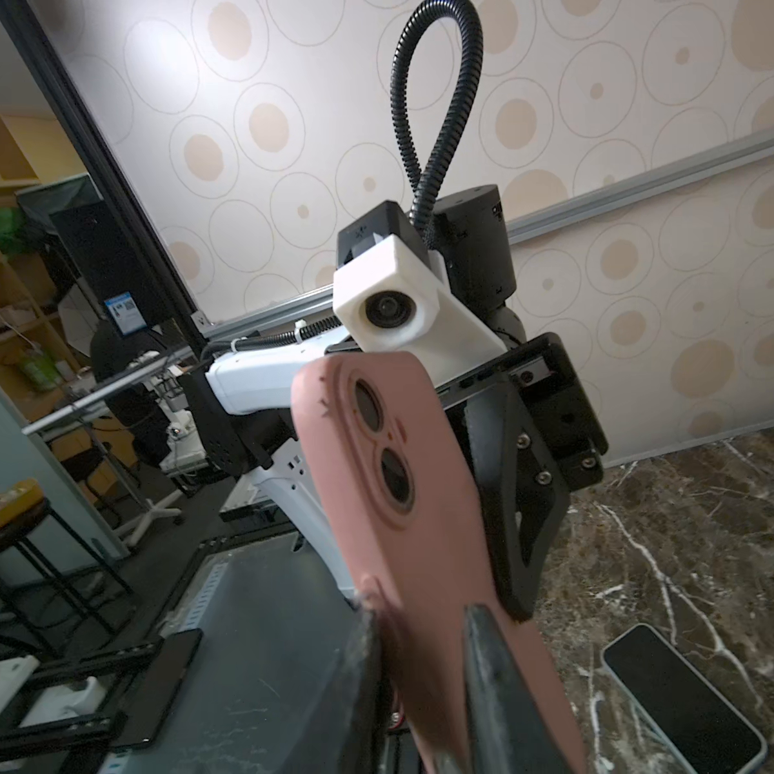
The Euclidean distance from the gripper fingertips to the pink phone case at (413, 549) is seventeen millimetres.
